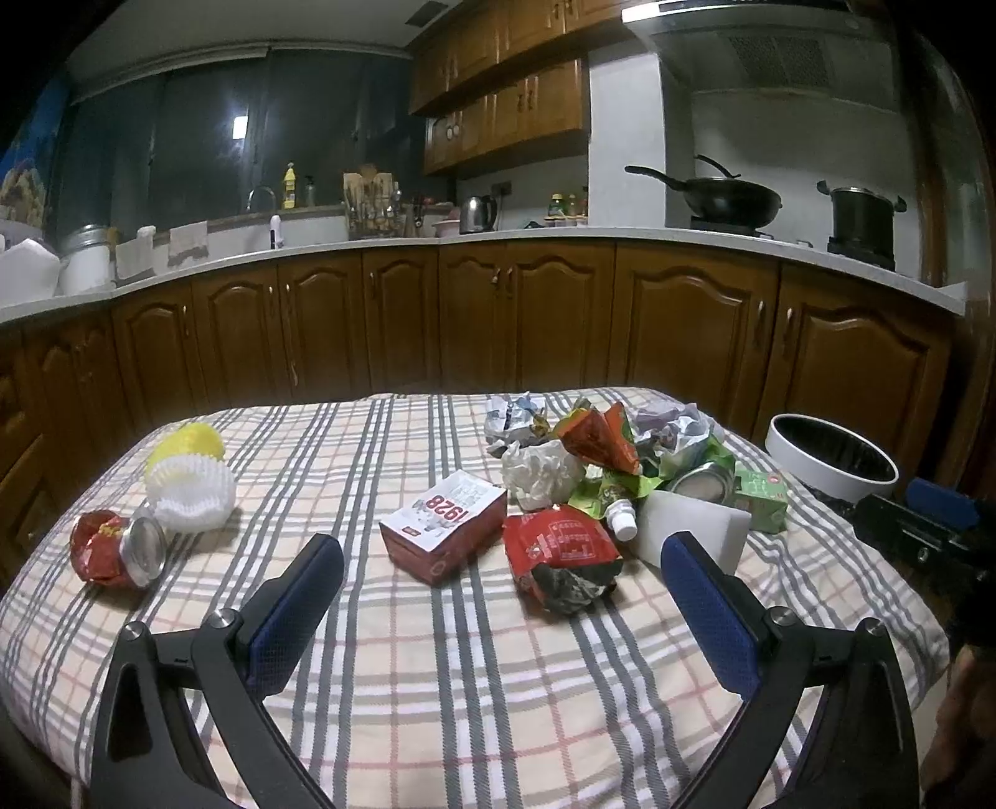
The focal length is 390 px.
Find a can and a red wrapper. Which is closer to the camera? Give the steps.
Can: pixel (710, 481), depth ≈ 27.8 cm
Red wrapper: pixel (561, 554), depth ≈ 22.2 cm
Comparison: 22.2 < 27.8
Closer: red wrapper
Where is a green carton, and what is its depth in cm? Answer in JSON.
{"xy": [762, 493], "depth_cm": 28.4}
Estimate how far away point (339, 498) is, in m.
0.35
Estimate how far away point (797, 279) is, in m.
0.63
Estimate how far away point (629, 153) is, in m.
1.09
